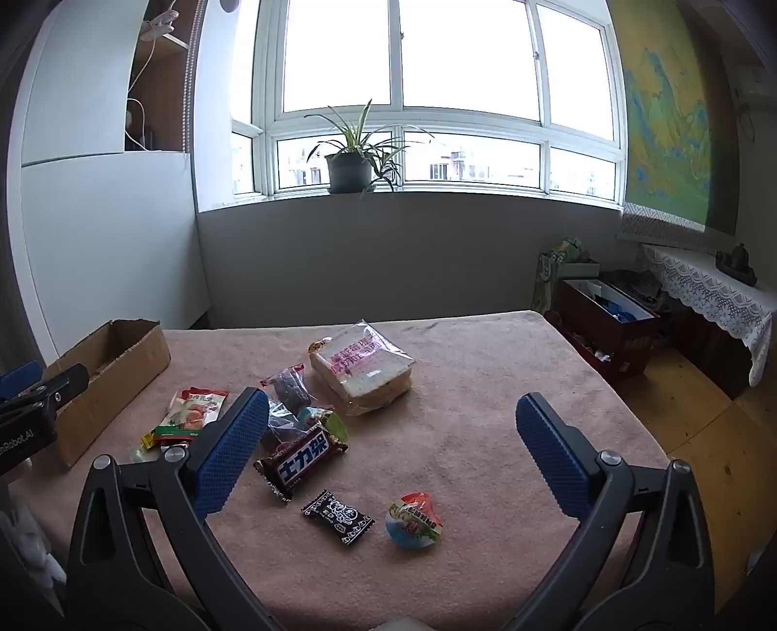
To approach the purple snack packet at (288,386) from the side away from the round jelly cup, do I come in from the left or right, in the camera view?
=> left
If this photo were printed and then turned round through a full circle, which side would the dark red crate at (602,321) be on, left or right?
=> right
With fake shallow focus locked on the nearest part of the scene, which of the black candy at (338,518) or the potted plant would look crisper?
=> the black candy
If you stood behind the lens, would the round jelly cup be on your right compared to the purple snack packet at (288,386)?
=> yes
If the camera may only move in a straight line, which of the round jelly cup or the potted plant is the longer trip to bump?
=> the potted plant
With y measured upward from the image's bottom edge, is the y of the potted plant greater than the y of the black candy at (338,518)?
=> yes
